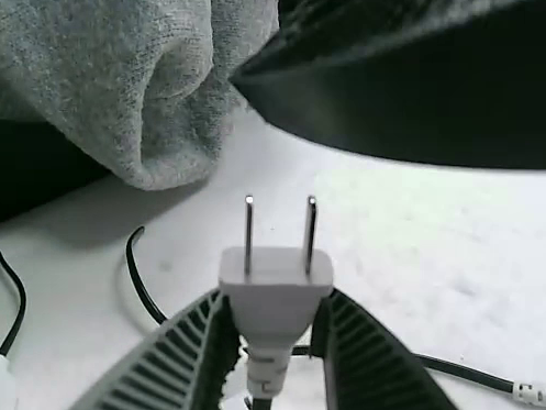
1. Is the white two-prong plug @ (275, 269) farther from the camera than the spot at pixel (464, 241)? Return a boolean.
false
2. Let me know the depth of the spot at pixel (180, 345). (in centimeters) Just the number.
10.2
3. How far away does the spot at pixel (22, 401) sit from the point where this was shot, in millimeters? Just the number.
251
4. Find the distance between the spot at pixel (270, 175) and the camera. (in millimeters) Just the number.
384
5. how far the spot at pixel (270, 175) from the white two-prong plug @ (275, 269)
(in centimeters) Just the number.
26.6
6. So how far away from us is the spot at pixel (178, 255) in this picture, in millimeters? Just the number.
329
